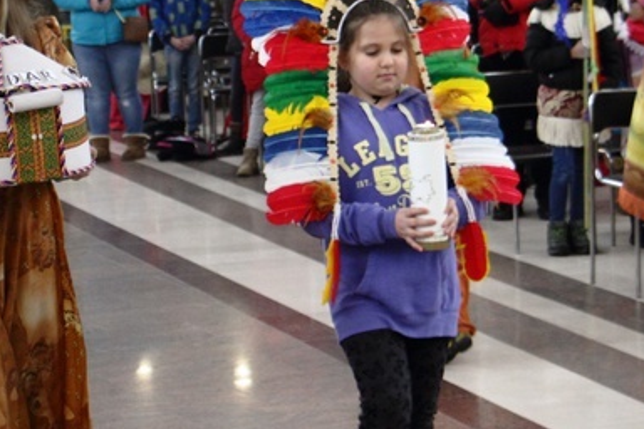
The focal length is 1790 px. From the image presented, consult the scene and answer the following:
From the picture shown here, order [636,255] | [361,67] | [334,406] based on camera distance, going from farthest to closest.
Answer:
[636,255] → [334,406] → [361,67]

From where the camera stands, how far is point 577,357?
6.88 metres

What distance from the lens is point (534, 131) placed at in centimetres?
1000

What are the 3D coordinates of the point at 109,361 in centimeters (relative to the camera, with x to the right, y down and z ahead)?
(-83, 57, 707)

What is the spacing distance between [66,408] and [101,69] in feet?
29.1

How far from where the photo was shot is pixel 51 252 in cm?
410

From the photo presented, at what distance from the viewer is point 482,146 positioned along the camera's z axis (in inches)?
180

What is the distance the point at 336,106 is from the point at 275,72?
0.19 metres

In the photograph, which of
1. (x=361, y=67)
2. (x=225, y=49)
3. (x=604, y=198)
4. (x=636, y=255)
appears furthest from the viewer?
(x=225, y=49)

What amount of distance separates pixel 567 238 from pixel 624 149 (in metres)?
0.79

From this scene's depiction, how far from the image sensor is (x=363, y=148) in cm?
444

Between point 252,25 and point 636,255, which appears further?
point 636,255

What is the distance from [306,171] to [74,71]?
2.30 ft

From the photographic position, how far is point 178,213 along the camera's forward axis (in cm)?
1067

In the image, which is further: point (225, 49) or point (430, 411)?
point (225, 49)

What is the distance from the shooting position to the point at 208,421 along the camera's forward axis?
20.1ft

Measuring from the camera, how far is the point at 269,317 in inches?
305

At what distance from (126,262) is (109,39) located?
12.4ft

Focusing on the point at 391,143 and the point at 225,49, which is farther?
the point at 225,49

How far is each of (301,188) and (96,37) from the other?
27.6 feet

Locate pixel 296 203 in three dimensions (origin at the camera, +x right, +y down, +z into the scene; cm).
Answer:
(-6, -3, 444)

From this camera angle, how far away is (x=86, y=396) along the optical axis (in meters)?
4.22

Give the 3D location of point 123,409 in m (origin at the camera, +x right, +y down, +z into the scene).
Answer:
(-0.69, 0.68, 6.33)
